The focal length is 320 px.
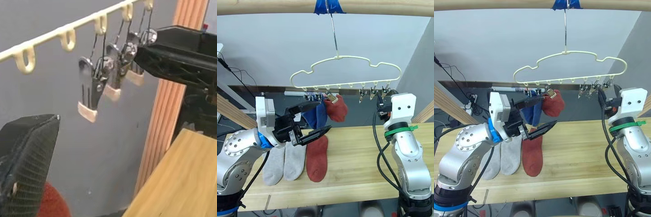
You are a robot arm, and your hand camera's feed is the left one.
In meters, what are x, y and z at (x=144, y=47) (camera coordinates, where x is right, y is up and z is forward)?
(0.025, 0.042, 0.224)

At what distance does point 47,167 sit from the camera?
9.5 centimetres

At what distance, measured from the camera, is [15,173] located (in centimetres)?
6.9

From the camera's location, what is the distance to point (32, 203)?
0.267 feet

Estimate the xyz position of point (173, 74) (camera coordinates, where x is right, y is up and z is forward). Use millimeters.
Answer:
(47, 24, 229)

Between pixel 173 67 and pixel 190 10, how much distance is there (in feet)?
1.099

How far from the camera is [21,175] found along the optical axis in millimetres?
72

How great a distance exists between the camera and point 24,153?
0.075m

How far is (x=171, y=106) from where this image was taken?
62.8 cm

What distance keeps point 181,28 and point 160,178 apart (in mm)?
321

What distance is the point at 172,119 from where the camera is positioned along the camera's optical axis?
0.635m

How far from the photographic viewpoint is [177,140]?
62.0 cm

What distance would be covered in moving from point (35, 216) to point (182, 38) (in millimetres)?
186

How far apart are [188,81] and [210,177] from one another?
1.072 feet

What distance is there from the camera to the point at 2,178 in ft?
0.218

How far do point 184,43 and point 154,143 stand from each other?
0.548 metres

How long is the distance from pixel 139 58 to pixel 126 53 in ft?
0.041

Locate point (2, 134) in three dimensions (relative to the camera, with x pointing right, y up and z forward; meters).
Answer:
(-0.026, -0.006, 0.082)
